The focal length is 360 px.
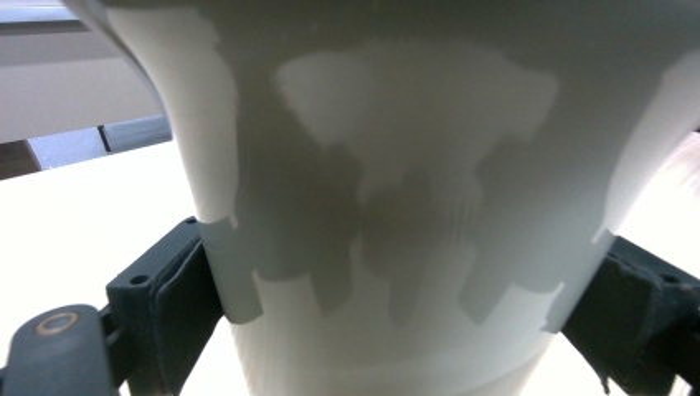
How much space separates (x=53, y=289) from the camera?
216 millimetres

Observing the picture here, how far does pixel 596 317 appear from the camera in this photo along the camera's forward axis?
74 mm

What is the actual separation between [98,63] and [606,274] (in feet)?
5.220

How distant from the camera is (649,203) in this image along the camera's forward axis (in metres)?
0.311

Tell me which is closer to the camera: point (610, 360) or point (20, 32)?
point (610, 360)

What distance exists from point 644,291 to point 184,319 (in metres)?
0.087

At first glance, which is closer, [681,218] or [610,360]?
[610,360]

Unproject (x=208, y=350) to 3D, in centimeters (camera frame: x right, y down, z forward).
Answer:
(-7.3, 7.8, 18.3)

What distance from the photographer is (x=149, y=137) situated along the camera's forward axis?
2.018 m

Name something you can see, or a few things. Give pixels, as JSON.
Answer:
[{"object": "white cup", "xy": [397, 205]}]

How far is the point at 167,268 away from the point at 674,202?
404mm

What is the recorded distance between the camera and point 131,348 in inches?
2.59

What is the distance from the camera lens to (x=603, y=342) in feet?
0.239

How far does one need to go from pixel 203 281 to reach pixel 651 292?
0.285 ft

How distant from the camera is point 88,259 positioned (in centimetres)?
23.9

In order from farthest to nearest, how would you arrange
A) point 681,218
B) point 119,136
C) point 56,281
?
point 119,136
point 681,218
point 56,281

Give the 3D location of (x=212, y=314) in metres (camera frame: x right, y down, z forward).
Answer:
(-0.032, 0.027, 0.082)

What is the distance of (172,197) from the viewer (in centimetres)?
30.9
